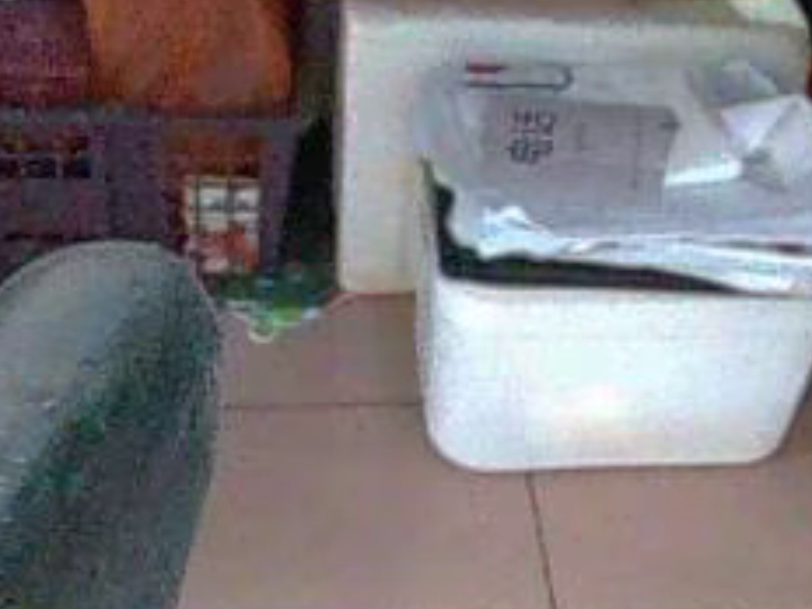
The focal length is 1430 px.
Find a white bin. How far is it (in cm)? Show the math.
Pixel: (547, 376)
Edges: (416, 327), (794, 418)
Size in pixels = √((794 - 416)² + (418 - 327)²) = 389 px
Actual size ≈ 30.4 cm
Distance from the camera = focal length × actual size / size in pixels = 1430 × 30.4 / 389 = 111.8 cm
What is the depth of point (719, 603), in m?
1.032
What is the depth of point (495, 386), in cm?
103.3
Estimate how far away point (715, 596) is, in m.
1.035
